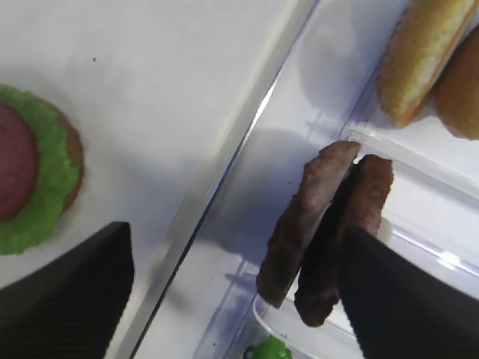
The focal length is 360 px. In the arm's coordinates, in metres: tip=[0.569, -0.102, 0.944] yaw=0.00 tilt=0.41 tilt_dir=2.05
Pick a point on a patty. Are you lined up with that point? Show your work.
Patty: pixel (19, 156)
Where the gripper would land: (276, 201)
Offset right in the picture ≈ -0.163 m
Offset up in the picture ≈ 0.029 m
Picture right, in the arm's axes = (cos(yaw), sin(yaw)) = (cos(0.00), sin(0.00)) = (1.000, 0.000)
Picture up, in the arm's axes = (-sin(yaw), cos(yaw)) = (0.000, 1.000)
Move = offset right × picture right + offset up × picture up = -0.163 × (1.000, 0.000) + 0.029 × (0.000, 1.000) = (-0.163, 0.029) m
New position = tip + move = (0.569, -0.102) + (-0.163, 0.029) = (0.406, -0.073) m
Distance to move = √((-0.163)² + 0.029²) = 0.166 m
Lined up (within 0.02 m)? 0.166 ≥ 0.02, so no
